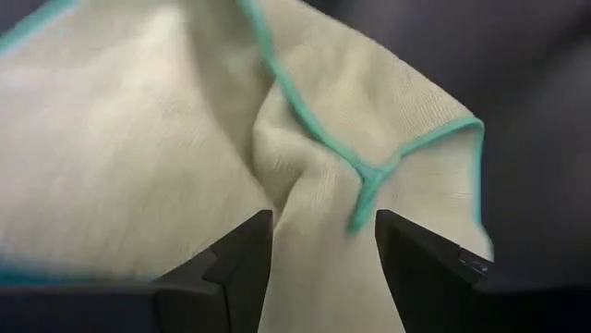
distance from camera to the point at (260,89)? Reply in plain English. The point at (260,89) sits about 6 inches away.
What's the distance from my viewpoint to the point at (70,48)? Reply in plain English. About 5 inches from the camera.
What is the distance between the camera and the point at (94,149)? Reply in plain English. The camera is 4 inches from the point at (94,149).
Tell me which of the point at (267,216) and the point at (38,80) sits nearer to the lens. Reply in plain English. It looks like the point at (267,216) is nearer.
